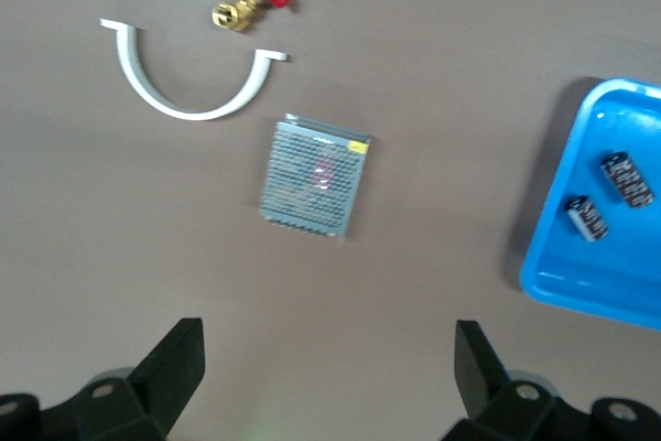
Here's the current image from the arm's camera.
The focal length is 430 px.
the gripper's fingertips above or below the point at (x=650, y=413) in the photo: above
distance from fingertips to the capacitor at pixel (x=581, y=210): 40.4 cm
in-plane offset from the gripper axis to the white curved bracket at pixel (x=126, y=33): left by 24.0 cm, up by 19.5 cm
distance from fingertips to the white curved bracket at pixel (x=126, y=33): 44.0 cm
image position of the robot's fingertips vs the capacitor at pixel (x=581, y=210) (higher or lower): lower
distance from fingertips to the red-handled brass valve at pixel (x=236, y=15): 37.7 cm
